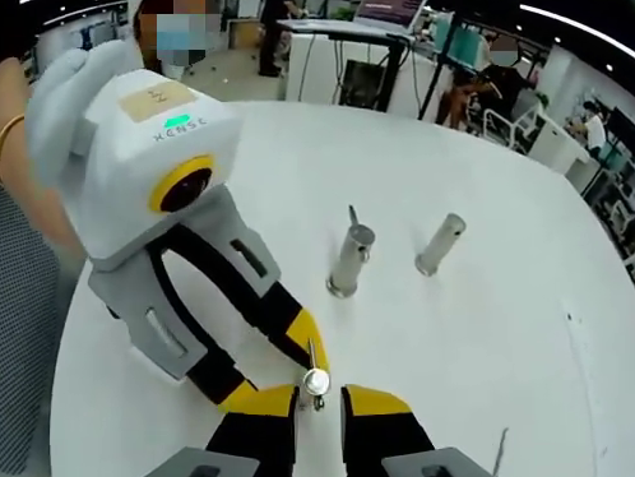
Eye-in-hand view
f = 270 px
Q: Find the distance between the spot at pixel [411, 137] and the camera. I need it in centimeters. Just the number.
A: 45.6
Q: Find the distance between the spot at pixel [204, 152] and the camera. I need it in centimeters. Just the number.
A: 7.5
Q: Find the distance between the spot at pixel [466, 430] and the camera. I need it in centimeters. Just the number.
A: 14.8
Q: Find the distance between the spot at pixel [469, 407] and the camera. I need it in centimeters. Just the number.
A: 16.1
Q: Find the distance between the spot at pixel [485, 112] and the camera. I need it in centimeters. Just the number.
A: 166.9
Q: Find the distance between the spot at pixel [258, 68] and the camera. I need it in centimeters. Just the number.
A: 317.7
